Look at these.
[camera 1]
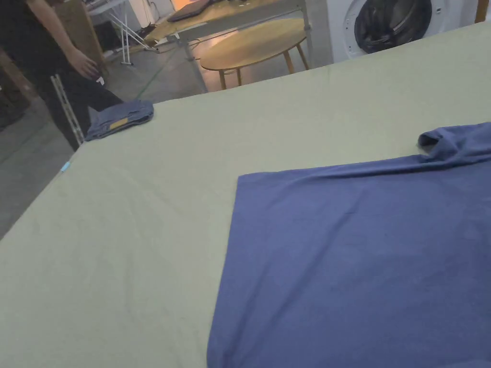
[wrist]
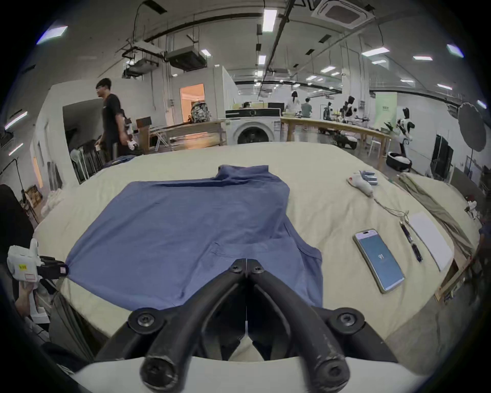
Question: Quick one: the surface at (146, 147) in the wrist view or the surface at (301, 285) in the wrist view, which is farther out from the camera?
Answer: surface at (146, 147) in the wrist view

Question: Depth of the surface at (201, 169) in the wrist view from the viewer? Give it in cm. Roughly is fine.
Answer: 64

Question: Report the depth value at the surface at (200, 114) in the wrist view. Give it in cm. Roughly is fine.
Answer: 154

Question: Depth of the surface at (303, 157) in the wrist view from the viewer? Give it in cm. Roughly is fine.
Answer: 72

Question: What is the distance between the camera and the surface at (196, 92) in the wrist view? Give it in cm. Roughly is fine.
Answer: 511

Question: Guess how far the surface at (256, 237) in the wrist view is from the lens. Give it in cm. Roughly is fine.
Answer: 29

